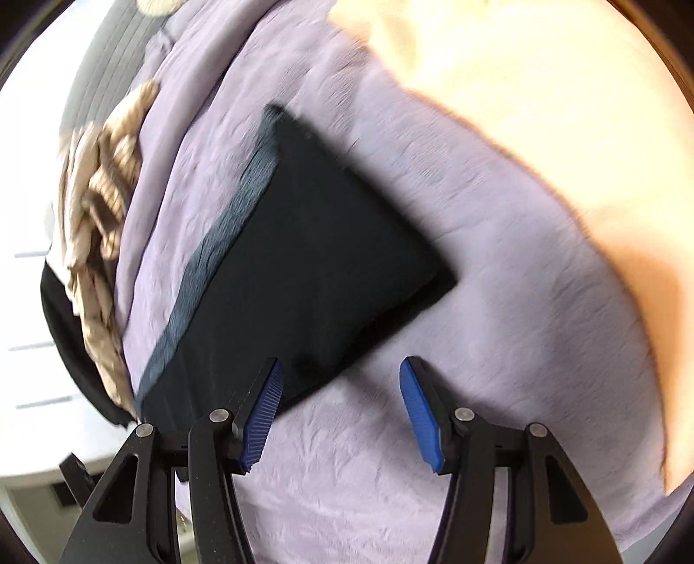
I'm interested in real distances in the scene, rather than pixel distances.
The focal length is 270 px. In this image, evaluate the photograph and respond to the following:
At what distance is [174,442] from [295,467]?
137mm

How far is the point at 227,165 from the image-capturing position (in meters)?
0.186

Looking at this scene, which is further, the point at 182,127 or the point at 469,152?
the point at 182,127

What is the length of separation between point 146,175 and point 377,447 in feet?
1.276

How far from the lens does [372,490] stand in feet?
0.448

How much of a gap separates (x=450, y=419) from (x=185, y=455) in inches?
3.41

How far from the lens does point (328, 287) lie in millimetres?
140

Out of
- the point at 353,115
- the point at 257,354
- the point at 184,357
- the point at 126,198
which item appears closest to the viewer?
the point at 353,115

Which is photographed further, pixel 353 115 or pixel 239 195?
pixel 239 195

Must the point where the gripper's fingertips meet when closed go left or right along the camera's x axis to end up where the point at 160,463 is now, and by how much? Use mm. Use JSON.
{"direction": "left", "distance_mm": 57}

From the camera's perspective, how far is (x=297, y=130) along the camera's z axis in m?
0.145

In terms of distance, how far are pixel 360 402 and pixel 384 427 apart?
0.020 m

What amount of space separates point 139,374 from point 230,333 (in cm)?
44.8

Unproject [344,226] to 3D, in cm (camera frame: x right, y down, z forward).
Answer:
(0.1, -3.5, 13.3)

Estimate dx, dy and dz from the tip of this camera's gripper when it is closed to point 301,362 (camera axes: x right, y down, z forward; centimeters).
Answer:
(-2.5, 0.4, 2.5)

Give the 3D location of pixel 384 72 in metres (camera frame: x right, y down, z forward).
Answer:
(0.024, -0.125, 0.110)

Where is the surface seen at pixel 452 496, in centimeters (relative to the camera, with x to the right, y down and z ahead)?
(2.7, 4.9, 4.7)

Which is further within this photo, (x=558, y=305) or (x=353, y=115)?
(x=353, y=115)

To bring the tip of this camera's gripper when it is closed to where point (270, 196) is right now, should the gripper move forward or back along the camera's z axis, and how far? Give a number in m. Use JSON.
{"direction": "forward", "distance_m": 0.032}

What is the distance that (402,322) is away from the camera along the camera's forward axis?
12.3 cm

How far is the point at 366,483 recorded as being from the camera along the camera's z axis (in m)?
0.139

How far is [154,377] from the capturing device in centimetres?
35.2

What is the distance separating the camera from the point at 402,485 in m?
0.124

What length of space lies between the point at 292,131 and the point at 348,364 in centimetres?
14.7

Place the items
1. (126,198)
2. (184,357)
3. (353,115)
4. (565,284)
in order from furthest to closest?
(126,198)
(184,357)
(353,115)
(565,284)

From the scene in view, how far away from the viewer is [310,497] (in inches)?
6.60

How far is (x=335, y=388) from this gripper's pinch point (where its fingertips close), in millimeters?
24
